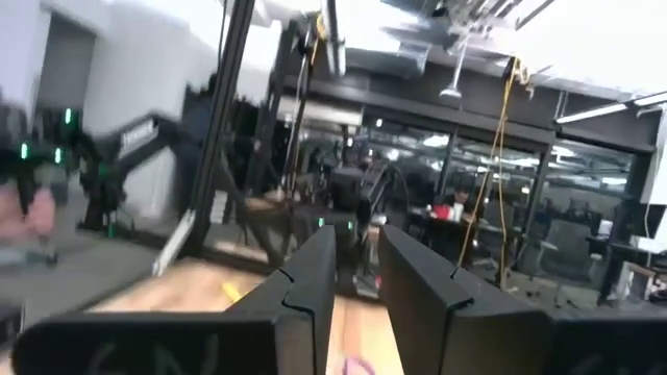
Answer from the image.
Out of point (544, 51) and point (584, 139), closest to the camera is point (544, 51).
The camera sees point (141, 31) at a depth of 387 cm.
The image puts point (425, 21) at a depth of 321 cm.
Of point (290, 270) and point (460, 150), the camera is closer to point (290, 270).
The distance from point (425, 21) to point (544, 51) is 146 cm.
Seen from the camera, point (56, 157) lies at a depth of 69 cm.
